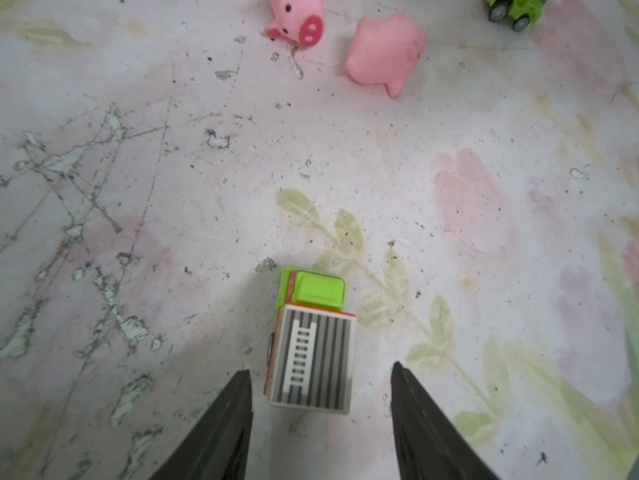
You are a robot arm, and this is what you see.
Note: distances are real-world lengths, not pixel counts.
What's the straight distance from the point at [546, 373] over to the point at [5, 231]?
Approximately 26.9cm
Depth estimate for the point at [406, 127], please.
Approximately 16.7cm
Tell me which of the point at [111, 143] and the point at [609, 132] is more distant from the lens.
The point at [609, 132]
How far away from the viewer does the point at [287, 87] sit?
Approximately 15.2cm
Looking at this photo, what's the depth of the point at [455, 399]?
Approximately 13.8cm
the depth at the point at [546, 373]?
Approximately 15.4cm
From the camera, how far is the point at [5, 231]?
Approximately 10.8cm
